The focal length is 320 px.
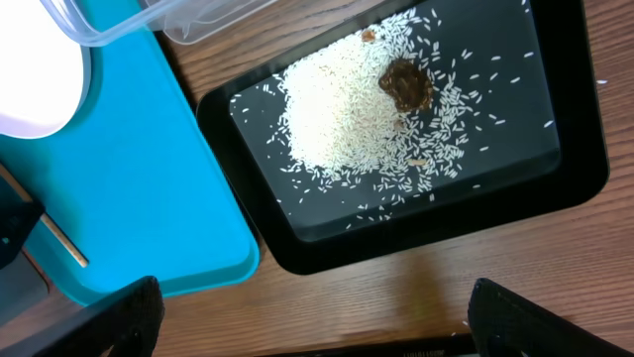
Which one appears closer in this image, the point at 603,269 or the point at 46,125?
the point at 603,269

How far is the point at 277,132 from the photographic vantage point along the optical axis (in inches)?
11.50

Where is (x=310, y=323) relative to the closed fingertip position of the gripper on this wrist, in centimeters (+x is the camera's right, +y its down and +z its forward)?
(-0.4, 14.2, 29.2)

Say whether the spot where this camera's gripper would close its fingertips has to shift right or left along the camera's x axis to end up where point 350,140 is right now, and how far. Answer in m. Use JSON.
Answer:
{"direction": "right", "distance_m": 0.032}

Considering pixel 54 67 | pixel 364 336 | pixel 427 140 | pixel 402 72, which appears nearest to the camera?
pixel 402 72

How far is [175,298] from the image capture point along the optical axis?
0.413 m

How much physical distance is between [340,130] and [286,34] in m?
0.090

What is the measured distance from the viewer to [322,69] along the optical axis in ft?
0.858

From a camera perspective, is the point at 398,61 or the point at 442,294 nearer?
the point at 398,61

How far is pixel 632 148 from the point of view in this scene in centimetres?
24.9

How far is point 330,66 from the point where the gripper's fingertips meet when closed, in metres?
0.206

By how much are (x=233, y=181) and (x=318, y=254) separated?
4.45 inches

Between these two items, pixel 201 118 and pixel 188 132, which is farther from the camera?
pixel 188 132

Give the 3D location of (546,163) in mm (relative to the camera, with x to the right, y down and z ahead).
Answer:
(192, -12, 264)

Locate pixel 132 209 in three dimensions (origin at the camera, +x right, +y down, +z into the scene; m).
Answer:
(-0.206, 0.037, 0.362)

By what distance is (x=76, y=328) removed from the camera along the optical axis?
6.3 cm

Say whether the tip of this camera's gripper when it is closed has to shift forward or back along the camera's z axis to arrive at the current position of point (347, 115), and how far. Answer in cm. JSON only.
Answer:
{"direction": "forward", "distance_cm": 17.9}

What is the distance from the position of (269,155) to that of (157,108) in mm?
117

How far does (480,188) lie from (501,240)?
0.193 feet

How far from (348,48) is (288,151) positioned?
0.338ft

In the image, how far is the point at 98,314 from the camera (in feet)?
0.227

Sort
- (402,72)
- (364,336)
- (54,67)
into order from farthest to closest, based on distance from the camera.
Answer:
1. (364,336)
2. (54,67)
3. (402,72)

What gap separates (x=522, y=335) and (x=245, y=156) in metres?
0.265

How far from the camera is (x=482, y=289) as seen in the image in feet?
0.290

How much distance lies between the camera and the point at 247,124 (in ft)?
0.968

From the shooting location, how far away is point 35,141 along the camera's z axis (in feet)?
1.136

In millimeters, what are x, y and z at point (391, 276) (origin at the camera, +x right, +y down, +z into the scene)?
(81, 104, 337)
